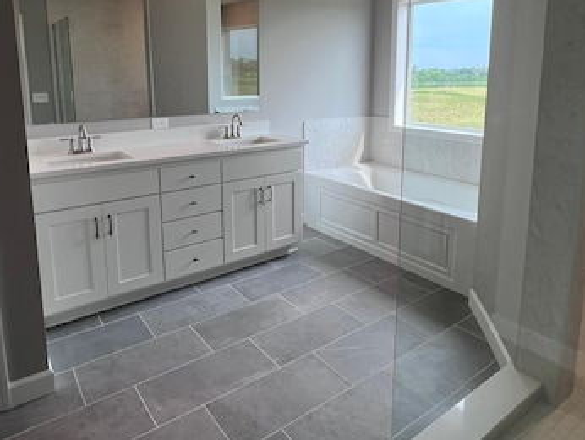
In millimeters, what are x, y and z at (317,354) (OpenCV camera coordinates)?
(125, 638, 2370)

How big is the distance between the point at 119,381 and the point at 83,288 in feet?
1.99

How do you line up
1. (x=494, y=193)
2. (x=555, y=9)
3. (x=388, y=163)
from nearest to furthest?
1. (x=555, y=9)
2. (x=494, y=193)
3. (x=388, y=163)

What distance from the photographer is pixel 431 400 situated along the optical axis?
206cm

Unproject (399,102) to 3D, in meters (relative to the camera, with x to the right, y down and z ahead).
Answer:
(1.02, -1.13, 4.12)

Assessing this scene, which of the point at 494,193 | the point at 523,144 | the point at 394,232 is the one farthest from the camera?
the point at 394,232

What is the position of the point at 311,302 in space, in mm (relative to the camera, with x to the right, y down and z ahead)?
(122, 468, 2845)

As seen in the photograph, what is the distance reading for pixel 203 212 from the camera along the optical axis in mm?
2893

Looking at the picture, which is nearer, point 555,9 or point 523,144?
point 555,9

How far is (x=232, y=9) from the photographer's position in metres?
3.24

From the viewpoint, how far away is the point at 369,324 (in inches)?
103

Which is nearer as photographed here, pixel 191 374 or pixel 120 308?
pixel 191 374

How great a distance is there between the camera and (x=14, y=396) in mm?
2046

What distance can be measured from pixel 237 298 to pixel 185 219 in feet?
1.92

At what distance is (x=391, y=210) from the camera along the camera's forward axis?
127 inches

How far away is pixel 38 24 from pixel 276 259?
2201mm

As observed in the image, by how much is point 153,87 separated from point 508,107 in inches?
88.8

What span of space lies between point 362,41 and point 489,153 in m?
2.19

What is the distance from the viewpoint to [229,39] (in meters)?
3.28

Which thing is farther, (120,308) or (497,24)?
(120,308)

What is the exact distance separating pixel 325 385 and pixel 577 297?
3.66ft

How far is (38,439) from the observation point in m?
1.90

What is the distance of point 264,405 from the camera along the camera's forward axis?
6.74ft
